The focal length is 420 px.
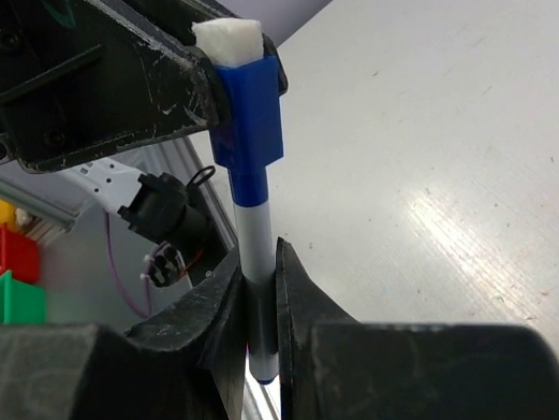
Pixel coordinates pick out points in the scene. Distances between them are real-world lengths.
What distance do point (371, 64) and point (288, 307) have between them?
623mm

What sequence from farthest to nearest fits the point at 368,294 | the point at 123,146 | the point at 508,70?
the point at 508,70
the point at 368,294
the point at 123,146

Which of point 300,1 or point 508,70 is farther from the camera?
point 300,1

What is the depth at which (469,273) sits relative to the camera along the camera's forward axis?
17.42 inches

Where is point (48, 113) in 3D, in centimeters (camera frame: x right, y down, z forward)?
(-7.0, -2.9, 12.6)

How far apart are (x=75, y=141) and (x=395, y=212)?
440 millimetres

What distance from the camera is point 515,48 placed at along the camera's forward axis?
52.9 centimetres

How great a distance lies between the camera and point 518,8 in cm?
55.3

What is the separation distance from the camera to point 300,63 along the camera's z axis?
72.9cm

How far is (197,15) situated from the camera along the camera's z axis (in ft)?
0.303

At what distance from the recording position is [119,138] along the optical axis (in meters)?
0.104

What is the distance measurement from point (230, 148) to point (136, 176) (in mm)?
464

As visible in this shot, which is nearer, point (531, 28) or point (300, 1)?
point (531, 28)

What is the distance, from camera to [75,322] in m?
0.719

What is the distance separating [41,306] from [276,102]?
82.9cm

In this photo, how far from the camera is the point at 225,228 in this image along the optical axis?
2.100ft

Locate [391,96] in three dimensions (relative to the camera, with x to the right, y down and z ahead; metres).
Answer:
(0.159, -0.163, 0.597)
